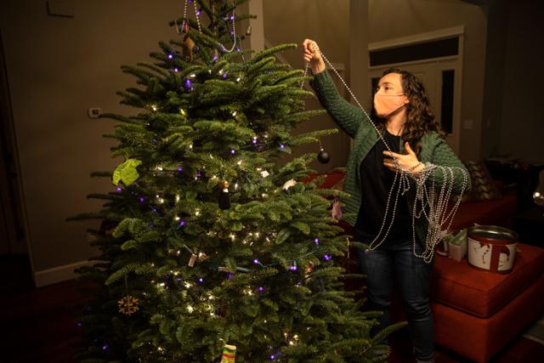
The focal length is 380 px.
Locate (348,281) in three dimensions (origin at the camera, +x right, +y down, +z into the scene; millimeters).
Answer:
(453, 597, 2256)

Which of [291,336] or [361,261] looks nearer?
[291,336]

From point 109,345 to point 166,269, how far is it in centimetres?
46

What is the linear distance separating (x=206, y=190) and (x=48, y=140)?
2445 mm

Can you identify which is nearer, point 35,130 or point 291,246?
point 291,246

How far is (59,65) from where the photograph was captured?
9.71 feet

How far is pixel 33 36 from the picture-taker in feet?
9.29

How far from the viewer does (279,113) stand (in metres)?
1.23

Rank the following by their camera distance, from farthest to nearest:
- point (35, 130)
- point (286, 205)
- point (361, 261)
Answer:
point (35, 130) → point (361, 261) → point (286, 205)

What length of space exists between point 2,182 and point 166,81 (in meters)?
3.49

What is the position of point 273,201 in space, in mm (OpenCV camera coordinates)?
(4, 61, 1132)

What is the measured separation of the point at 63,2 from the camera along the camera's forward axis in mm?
2871

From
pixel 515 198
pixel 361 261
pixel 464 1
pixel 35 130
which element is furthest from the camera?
pixel 464 1

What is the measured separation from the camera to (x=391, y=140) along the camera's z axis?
1.58 metres

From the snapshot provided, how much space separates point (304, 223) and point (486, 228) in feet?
5.10

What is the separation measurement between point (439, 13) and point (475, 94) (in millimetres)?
1306

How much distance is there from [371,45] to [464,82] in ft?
5.60

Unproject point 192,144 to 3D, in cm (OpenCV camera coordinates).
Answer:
(-25, -12, 119)

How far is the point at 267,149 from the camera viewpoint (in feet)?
4.27

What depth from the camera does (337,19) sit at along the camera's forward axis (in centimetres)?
557

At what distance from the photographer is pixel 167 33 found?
11.1 ft

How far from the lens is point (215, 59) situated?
1.21m

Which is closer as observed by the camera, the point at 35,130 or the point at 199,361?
the point at 199,361
